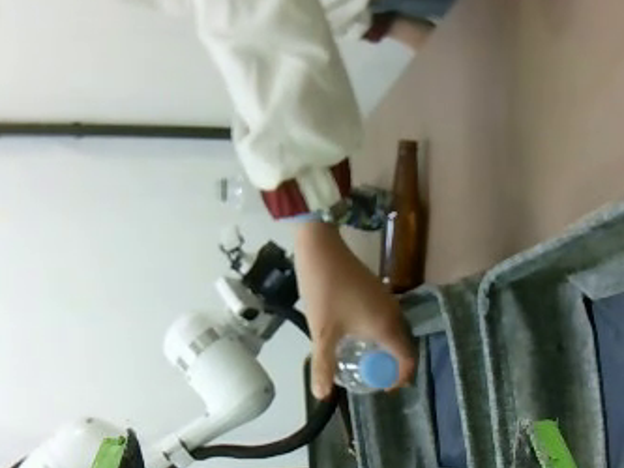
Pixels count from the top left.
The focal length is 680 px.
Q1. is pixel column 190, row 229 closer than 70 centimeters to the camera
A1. no

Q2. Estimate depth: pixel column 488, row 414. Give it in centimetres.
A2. ~52.3 centimeters

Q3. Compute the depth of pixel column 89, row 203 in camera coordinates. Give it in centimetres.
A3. ~166.2 centimeters

